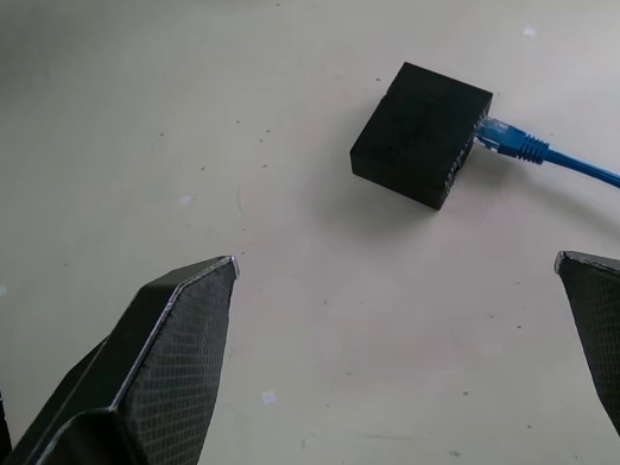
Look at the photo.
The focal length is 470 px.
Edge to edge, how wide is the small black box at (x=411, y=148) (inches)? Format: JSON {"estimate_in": 1.7}
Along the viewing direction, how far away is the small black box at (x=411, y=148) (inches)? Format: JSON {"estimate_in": 7.8}
